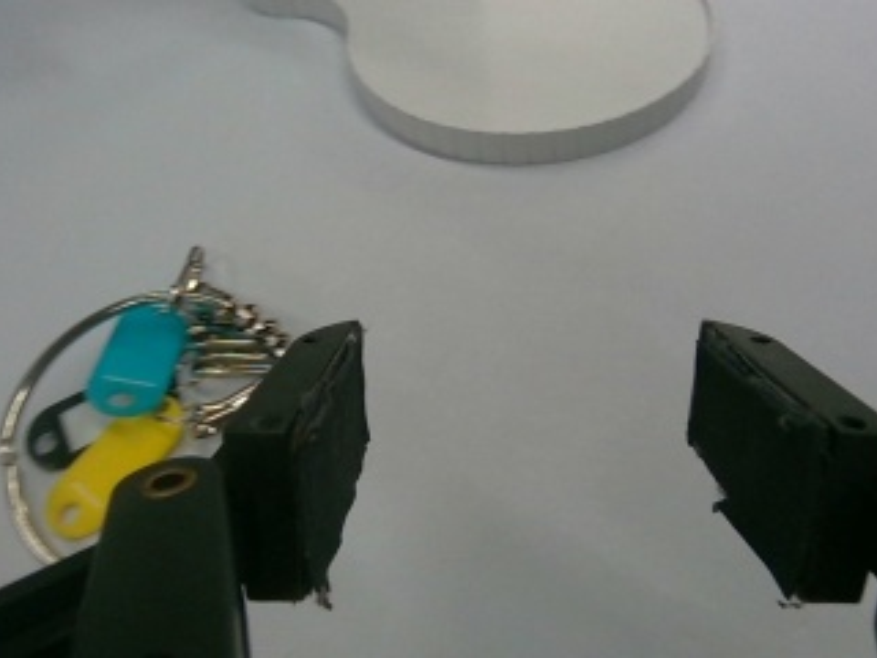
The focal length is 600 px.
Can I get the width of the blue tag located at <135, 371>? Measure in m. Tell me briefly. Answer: I'd estimate 0.024 meters.
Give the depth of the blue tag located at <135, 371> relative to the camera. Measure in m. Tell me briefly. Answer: Somewhere near 0.183 meters.
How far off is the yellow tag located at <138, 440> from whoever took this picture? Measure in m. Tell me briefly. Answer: 0.179 meters, roughly.
